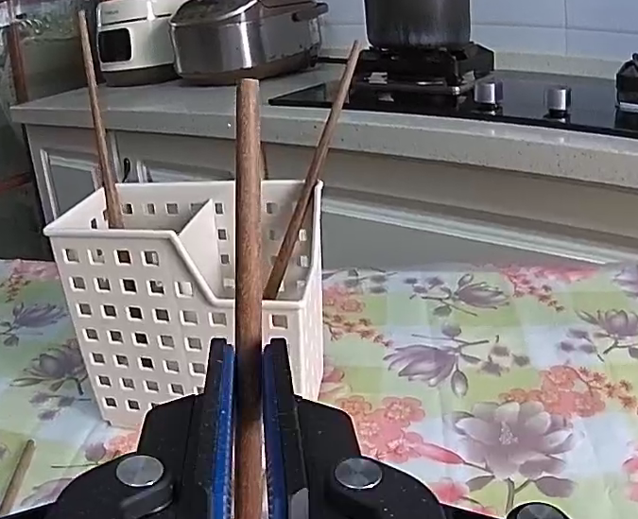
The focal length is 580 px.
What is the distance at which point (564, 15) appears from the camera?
106.2 cm

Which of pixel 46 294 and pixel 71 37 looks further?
pixel 71 37

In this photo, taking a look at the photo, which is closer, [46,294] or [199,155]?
[46,294]

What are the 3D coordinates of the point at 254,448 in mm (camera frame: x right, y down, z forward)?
(-13, 40, 120)

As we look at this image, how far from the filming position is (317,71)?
1218 millimetres

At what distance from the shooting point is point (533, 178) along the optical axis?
2.204 feet

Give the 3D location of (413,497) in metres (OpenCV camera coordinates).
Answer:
(0.013, 0.032, 0.073)

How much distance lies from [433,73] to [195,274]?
73.3cm

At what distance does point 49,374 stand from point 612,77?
113.2cm

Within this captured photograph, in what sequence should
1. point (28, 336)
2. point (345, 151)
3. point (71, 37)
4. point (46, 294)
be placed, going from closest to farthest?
point (28, 336) < point (46, 294) < point (345, 151) < point (71, 37)

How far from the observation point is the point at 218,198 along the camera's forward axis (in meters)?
0.369

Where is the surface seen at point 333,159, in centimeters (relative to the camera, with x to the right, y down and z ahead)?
(2.1, -14.2, 82.5)

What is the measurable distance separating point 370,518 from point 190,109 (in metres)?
0.956

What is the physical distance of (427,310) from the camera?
1.644ft

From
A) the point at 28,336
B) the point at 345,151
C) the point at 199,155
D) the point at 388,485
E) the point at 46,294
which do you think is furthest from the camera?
the point at 199,155

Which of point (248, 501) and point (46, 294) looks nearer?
point (248, 501)

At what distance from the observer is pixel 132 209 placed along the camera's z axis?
38.2 centimetres

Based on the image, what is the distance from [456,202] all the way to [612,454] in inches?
18.52

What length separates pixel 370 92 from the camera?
0.941 m

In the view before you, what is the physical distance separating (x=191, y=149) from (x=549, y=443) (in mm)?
807

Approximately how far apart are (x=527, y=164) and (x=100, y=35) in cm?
110.7

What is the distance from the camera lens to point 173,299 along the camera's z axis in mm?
315

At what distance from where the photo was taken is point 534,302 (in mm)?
499
